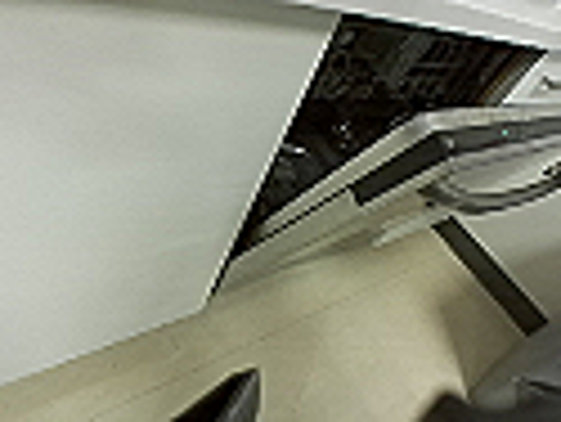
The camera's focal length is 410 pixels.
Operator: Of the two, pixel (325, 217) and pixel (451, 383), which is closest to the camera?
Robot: Pixel (325, 217)
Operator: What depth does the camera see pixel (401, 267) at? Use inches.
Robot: 60.6 inches
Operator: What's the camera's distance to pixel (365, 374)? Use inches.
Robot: 46.2 inches
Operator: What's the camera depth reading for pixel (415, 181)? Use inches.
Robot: 19.7 inches
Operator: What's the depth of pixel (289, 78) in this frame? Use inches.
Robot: 20.0 inches
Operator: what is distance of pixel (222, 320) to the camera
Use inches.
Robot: 44.5 inches
